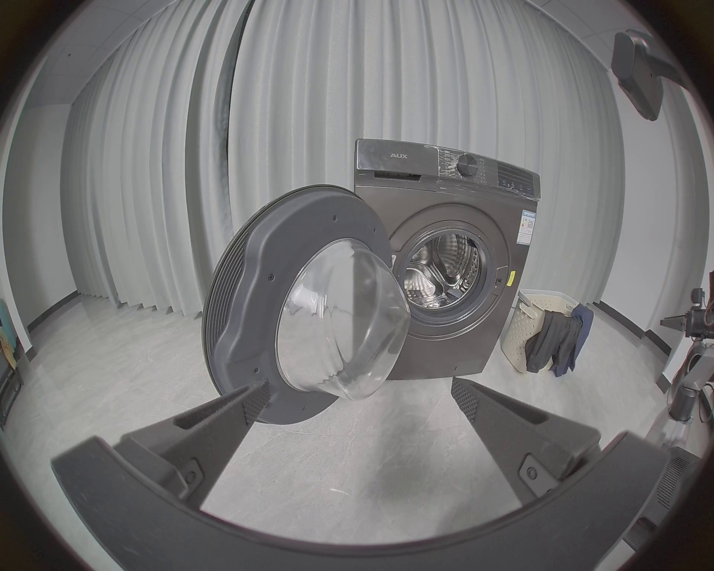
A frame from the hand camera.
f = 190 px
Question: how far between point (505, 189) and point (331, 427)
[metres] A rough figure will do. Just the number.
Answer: 0.91

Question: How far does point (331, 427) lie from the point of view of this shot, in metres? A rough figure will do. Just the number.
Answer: 0.56

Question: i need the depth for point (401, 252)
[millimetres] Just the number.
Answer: 534

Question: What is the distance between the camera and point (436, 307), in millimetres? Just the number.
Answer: 676

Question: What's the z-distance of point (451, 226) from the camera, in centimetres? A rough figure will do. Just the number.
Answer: 50

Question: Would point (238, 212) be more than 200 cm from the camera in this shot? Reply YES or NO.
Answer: NO

